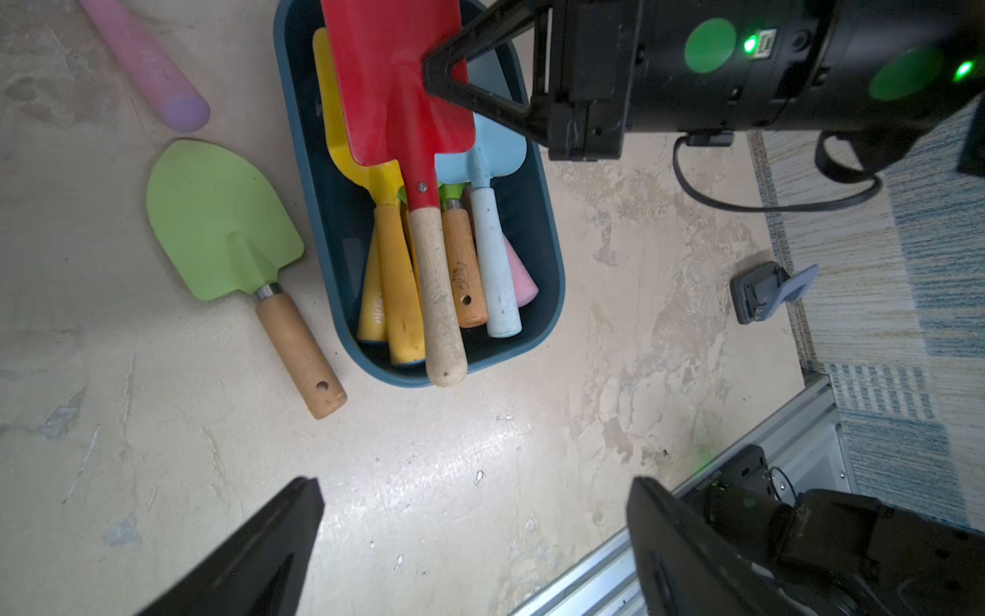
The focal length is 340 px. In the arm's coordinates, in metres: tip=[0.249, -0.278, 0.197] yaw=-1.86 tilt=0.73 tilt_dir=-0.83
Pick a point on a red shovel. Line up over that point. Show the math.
Red shovel: pixel (401, 124)
Spot straight below the gripper: (374, 404)
Offset right in the image ≈ -0.008 m (measured in the arm's xy plane; from this camera angle, the point appears right of the landing spot)
Offset up in the image ≈ 0.144 m
Image right, in the arm's axes = (cos(yaw), sin(yaw)) = (cos(-1.86), sin(-1.86)) = (-0.285, -0.958)
Image up, in the arm's axes = (-sin(yaw), cos(yaw)) = (0.958, -0.285)
Move = offset right × image right + offset up × image up = -0.008 × (-0.285, -0.958) + 0.144 × (0.958, -0.285) = (0.140, -0.033) m
New position = tip + move = (0.249, -0.278) + (0.140, -0.033) = (0.389, -0.311) m
Length of the move = √(0.140² + (-0.033)²) = 0.144 m
Lined up before moving (within 0.02 m)? 0.144 ≥ 0.02, so no
